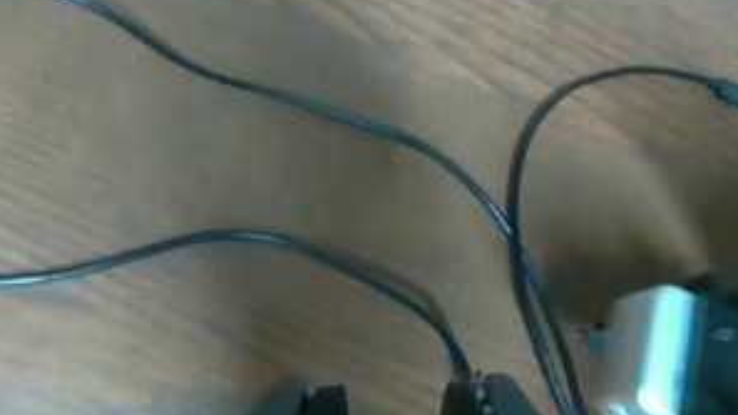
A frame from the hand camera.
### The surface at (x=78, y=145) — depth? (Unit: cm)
38.3 cm

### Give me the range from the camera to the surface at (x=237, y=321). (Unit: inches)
14.7 in

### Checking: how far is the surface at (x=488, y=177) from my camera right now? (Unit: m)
0.428 m

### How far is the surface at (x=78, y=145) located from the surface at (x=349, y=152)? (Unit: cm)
13.0 cm

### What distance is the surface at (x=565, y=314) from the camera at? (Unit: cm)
41.1 cm

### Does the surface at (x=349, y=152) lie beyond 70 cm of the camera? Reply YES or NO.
NO

